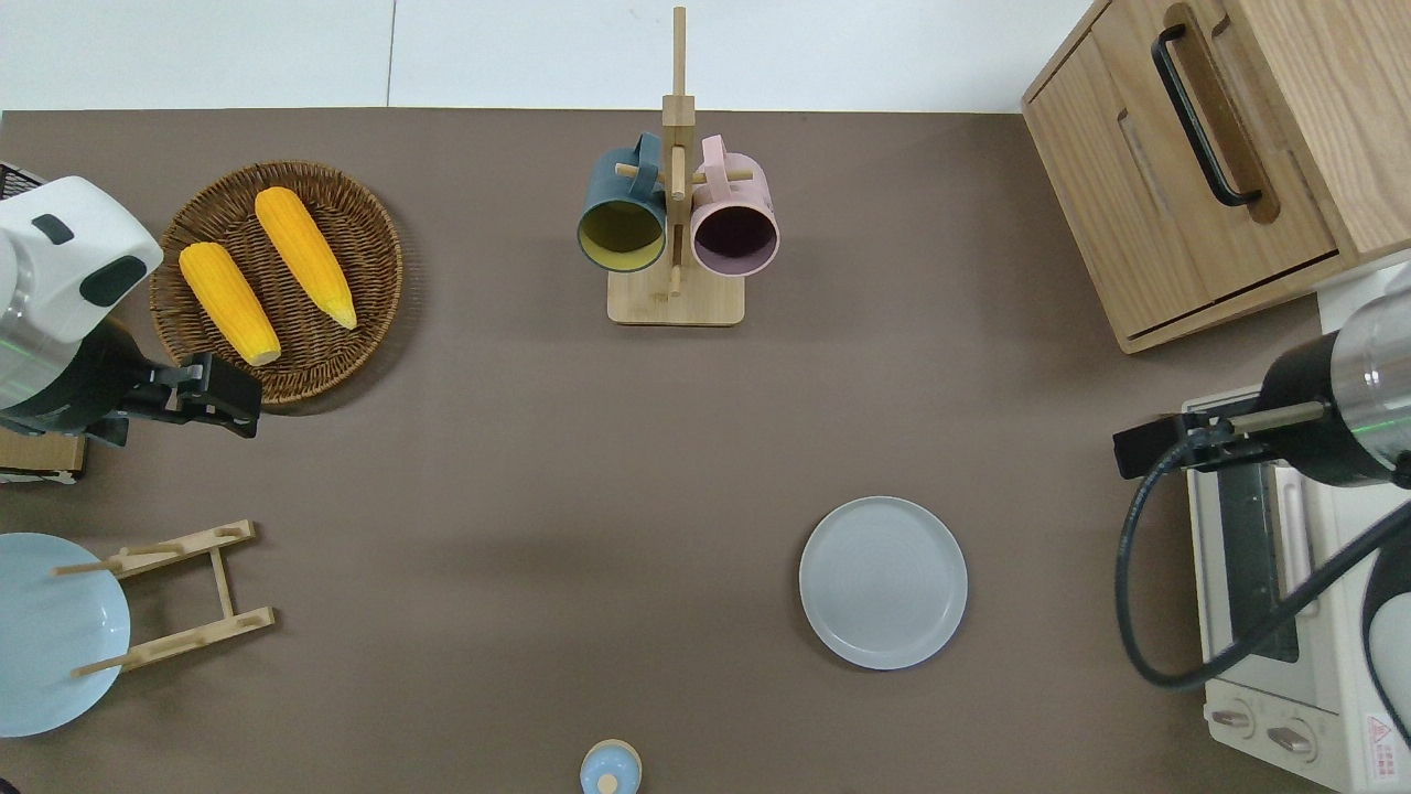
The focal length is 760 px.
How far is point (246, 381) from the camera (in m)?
0.502
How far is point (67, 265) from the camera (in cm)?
37.4
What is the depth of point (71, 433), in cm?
50.5
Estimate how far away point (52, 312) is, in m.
0.368
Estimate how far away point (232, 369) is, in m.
0.489
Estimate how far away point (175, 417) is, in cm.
48.5
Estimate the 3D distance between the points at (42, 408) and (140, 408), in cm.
6.6
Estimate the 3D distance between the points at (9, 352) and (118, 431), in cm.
21.2
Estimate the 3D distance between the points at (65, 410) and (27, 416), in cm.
1.6
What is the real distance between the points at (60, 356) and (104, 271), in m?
0.048
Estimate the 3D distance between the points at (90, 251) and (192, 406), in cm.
14.1
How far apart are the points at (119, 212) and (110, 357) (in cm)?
8.3
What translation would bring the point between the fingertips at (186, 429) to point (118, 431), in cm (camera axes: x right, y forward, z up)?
-4.1, -1.1, -0.1
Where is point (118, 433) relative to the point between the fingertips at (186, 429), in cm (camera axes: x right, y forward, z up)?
-4.1, -1.1, -0.3
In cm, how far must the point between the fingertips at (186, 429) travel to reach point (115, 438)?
4.4
